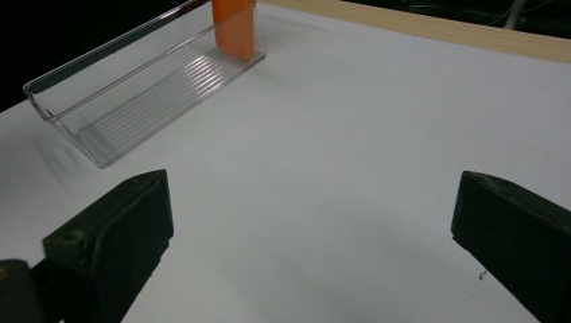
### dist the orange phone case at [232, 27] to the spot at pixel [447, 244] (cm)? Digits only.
32.3

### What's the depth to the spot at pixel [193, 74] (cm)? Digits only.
39.8

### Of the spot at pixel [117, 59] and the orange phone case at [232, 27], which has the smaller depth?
orange phone case at [232, 27]

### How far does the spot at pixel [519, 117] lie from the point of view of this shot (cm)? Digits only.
26.1

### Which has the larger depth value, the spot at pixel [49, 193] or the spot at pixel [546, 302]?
spot at pixel [49, 193]

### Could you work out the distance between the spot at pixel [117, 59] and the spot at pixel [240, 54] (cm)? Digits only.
21.6

